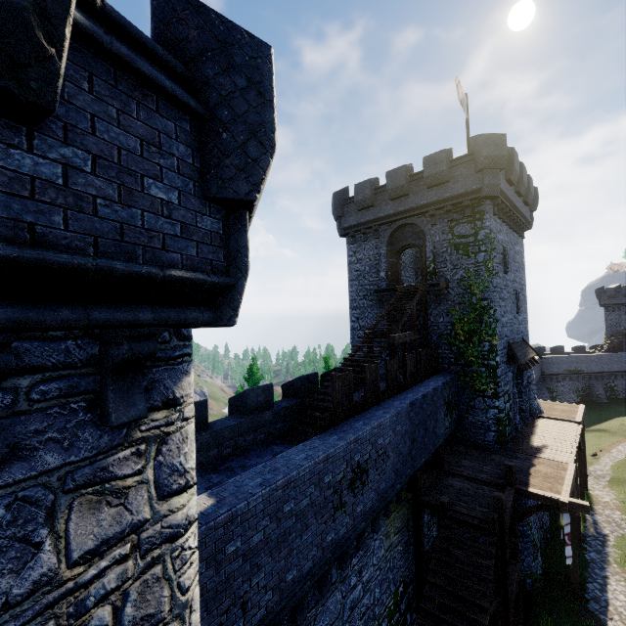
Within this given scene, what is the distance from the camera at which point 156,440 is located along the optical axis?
317 centimetres

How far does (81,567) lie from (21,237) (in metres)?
2.62

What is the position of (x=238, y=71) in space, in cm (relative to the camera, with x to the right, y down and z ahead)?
(-80, -258, 335)

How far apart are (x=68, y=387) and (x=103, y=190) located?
159 cm

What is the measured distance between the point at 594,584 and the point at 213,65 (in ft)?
81.2

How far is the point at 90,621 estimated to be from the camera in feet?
8.48

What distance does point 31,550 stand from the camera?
2277mm

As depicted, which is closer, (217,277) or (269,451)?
(217,277)

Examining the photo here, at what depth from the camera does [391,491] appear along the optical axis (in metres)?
10.9

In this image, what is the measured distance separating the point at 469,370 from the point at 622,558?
497 inches

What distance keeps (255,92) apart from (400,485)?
12.8 metres

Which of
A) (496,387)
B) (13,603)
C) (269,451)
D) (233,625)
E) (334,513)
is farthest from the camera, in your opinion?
(496,387)

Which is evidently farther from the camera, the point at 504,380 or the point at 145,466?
the point at 504,380

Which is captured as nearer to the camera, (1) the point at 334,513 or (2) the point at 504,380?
(1) the point at 334,513

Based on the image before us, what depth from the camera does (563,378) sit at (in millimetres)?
46156

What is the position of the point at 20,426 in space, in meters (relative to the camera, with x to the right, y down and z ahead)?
(-2.11, 0.82, 2.25)

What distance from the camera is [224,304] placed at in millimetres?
3453

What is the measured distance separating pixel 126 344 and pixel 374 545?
1193cm

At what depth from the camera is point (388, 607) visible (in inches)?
452

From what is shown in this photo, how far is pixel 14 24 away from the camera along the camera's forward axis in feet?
5.37

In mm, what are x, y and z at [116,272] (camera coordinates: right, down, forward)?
(-1488, -308, 2375)

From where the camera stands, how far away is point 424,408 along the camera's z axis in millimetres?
13969

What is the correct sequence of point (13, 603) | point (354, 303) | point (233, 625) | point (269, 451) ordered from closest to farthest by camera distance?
point (13, 603) → point (233, 625) → point (269, 451) → point (354, 303)
